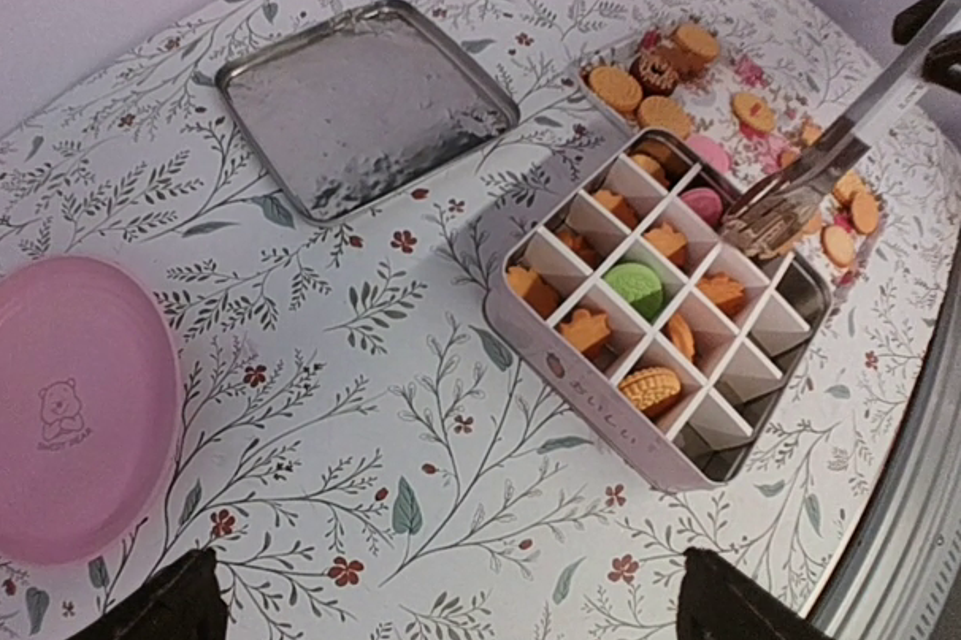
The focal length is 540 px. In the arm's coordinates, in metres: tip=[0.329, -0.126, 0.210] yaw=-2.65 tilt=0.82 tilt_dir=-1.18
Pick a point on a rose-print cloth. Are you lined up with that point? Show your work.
Rose-print cloth: pixel (424, 531)
Spot straight below the gripper: (409, 539)
Error right in the image ~ 0.008 m
Error up in the image ~ 0.005 m
Image right, in the arm's axes = (cos(yaw), sin(yaw)) = (cos(-2.65), sin(-2.65)) = (-0.882, -0.472)
Image up, in the arm's axes = (-sin(yaw), cos(yaw)) = (0.472, -0.882)
Move = error right * image right + error up * image up = 0.008 * (-0.882, -0.472) + 0.005 * (0.472, -0.882) = (-0.005, -0.008) m
Target = tip + move = (0.329, -0.126) + (-0.005, -0.008) = (0.324, -0.134) m
Length of the move = sqrt((-0.005)**2 + (-0.008)**2) = 0.009 m
Lined up (within 0.02 m)? 0.009 < 0.02, so yes
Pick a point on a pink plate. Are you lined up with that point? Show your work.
Pink plate: pixel (64, 384)
Spot straight below the gripper: (409, 539)
Error right in the image ~ -0.227 m
Error up in the image ~ 0.076 m
Image right, in the arm's axes = (cos(yaw), sin(yaw)) = (cos(-2.65), sin(-2.65)) = (-0.882, -0.472)
Image up, in the arm's axes = (-sin(yaw), cos(yaw)) = (0.472, -0.882)
Move = error right * image right + error up * image up = -0.227 * (-0.882, -0.472) + 0.076 * (0.472, -0.882) = (0.236, 0.040) m
Target = tip + move = (0.329, -0.126) + (0.236, 0.040) = (0.565, -0.086) m
Length of the move = sqrt(0.236**2 + 0.040**2) = 0.239 m
Lined up (within 0.02 m)? 0.239 >= 0.02, so no
